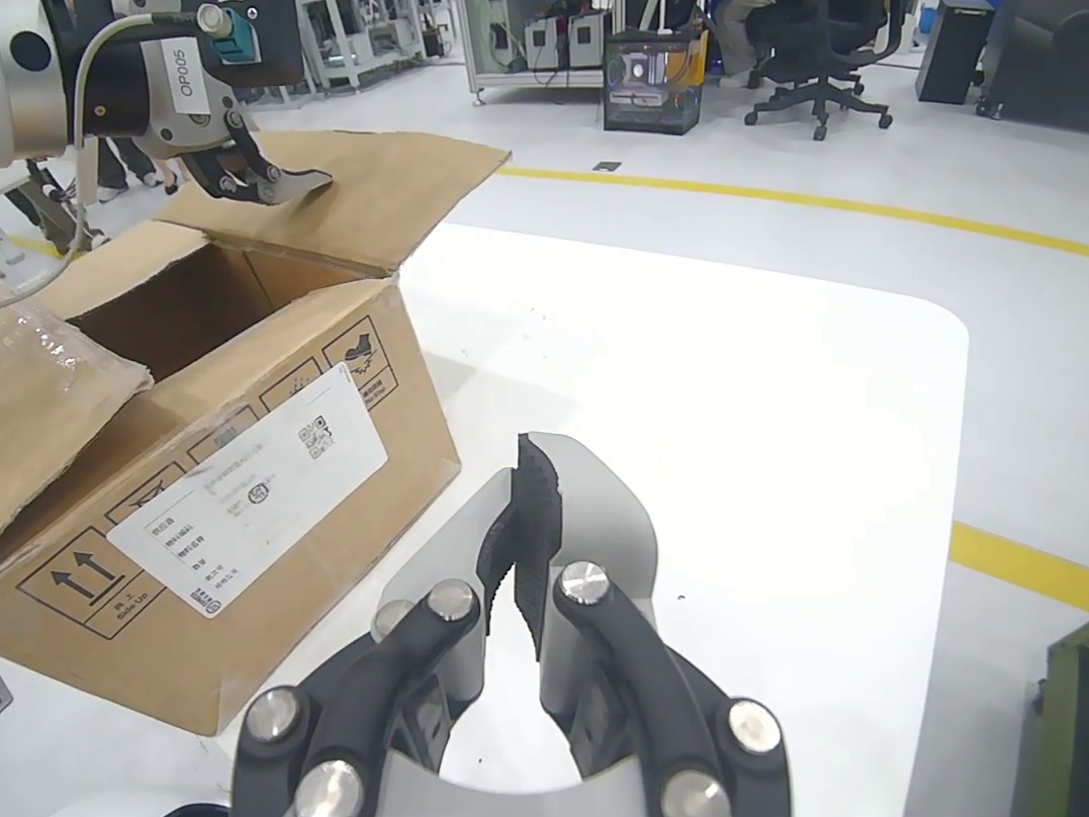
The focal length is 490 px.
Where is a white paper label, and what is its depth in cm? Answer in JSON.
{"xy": [250, 483], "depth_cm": 23.5}
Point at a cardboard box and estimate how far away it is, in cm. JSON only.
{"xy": [168, 664], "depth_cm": 23.6}
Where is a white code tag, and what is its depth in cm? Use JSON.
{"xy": [182, 72], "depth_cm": 23.0}
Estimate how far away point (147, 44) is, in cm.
21.2
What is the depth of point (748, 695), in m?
0.25
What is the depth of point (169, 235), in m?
0.35
